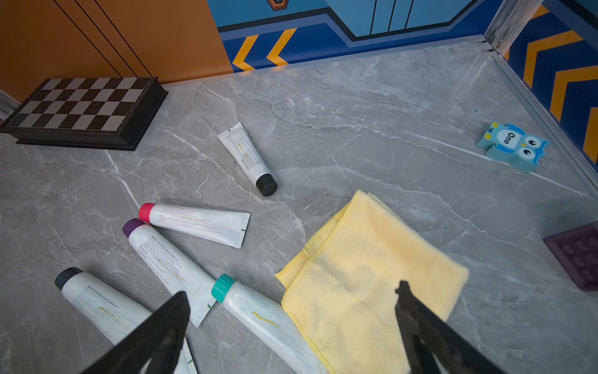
Give the lateral move that would center the gripper on the purple tube located at (x=168, y=262). [cm] Digits only. Use signs: + is right.
=> -16.9
Depth reading at the black tube located at (x=247, y=155)? [cm] Digits only.
=> 34.1
For the gripper to line up with the teal tube located at (x=258, y=310), what vertical move in the end effector's frame is needed? [cm] Digits only. Use signs: + is down.
=> 14.0
What lateral offset do the fingertips have to make up to be aligned with the red tube located at (x=200, y=223)? [cm] Digits only. Positive means right.
=> -13.5
The teal tube located at (x=258, y=310) is on the left or the right of the end effector?
=> left
side-to-side offset of the owl from fingertips
[cm] Digits only. Positive means right.
=> 31.1
How far apart are the jaw tips and the cloth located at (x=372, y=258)? [cm] Digits only.
=> 19.3
Is the red tube located at (x=200, y=223) beyond where the jaws end up after a 10 cm advance along their pointing direction?
=> Yes.
